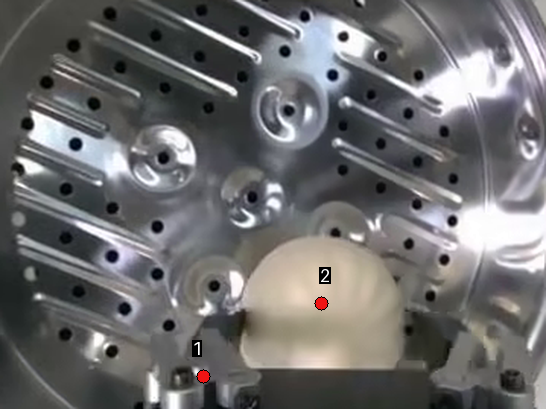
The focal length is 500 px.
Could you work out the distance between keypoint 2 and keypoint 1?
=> 84 mm.
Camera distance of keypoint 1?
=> 154 mm.
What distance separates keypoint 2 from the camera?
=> 225 mm.
